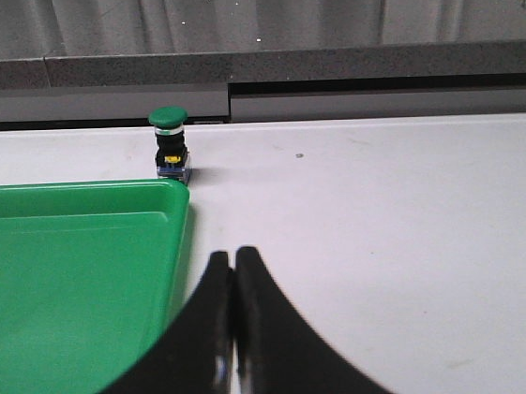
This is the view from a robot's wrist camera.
Prompt: If you faced the camera, which of your ears, left or right, would be nearer to the green button at (x=165, y=117)?
Response: Right

Prompt: Which side edge of the image, left or right, would the green tray at (x=55, y=277) reach first if pushed sideways along the shortest route out?
Response: Left

